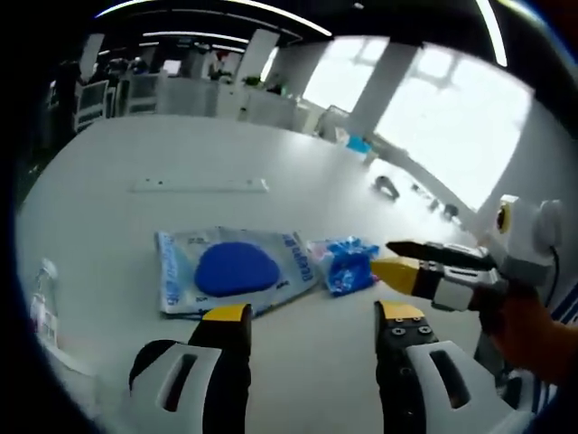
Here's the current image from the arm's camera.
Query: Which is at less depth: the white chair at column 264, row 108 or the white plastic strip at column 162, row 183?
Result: the white plastic strip
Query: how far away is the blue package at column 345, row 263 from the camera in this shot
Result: about 12.0 inches
